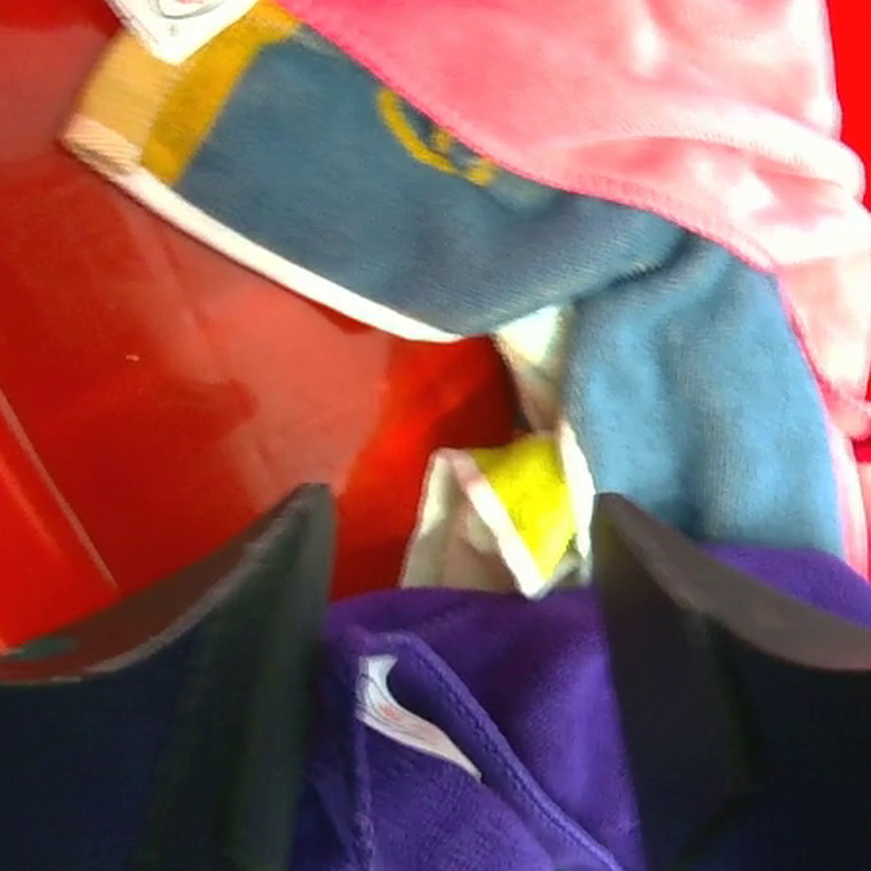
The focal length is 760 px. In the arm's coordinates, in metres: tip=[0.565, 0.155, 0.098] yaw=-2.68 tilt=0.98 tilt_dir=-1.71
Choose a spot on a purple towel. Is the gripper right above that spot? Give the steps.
Purple towel: at (485, 769)
Where the gripper would land: (284, 457)
Error right in the picture ≈ 0.001 m
Error up in the picture ≈ -0.053 m
Picture right, in the arm's axes = (cos(yaw), sin(yaw)) = (cos(-2.68), sin(-2.68)) = (-0.895, -0.445)
Picture up, in the arm's axes = (-sin(yaw), cos(yaw)) = (0.445, -0.895)
Move = error right * picture right + error up * picture up = 0.001 * (-0.895, -0.445) + (-0.053) * (0.445, -0.895) = (-0.024, 0.047) m
New position = tip + move = (0.565, 0.155) + (-0.024, 0.047) = (0.541, 0.202) m
Distance to move = sqrt((-0.024)^2 + 0.047^2) = 0.053 m
Lined up (within 0.02 m)? 0.053 >= 0.02, so no
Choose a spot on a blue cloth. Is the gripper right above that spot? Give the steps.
Blue cloth: at (693, 406)
Where the gripper would land: (284, 457)
Error right in the picture ≈ 0.095 m
Error up in the picture ≈ 0.012 m
Picture right, in the arm's axes = (cos(yaw), sin(yaw)) = (cos(-2.68), sin(-2.68)) = (-0.895, -0.445)
Picture up, in the arm's axes = (-sin(yaw), cos(yaw)) = (0.445, -0.895)
Move = error right * picture right + error up * picture up = 0.095 * (-0.895, -0.445) + 0.012 * (0.445, -0.895) = (-0.080, -0.053) m
New position = tip + move = (0.565, 0.155) + (-0.080, -0.053) = (0.485, 0.102) m
Distance to move = sqrt((-0.080)^2 + (-0.053)^2) = 0.096 m
Lined up (within 0.02 m)? 0.096 >= 0.02, so no
